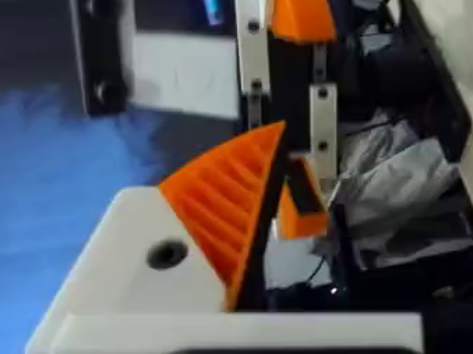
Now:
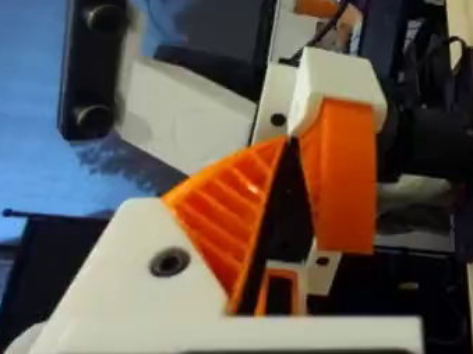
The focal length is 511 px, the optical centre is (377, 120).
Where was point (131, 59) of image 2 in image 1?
[128, 36]
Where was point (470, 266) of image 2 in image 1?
[458, 166]
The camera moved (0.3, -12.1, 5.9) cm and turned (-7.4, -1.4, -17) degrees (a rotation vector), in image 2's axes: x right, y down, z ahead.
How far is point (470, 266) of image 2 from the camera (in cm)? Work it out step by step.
Same point in image 1: (458, 166)
Lens distortion: small
Corrected for the turn = (458, 166) rotated by (7.4, 1.4, 17) degrees = (463, 124)
Shift in y = 124 - 266 = -142 px
Pixels from centre = 124 - 120 = 4 px
Depth = (focal length * move down - pixels from centre * move ahead) / shift = (511 * (-12.1) - 4 * 5.9) / (-142) = (-6183.1 - 23.6) / (-142) = -6206.7 / (-142) = 43.7 cm
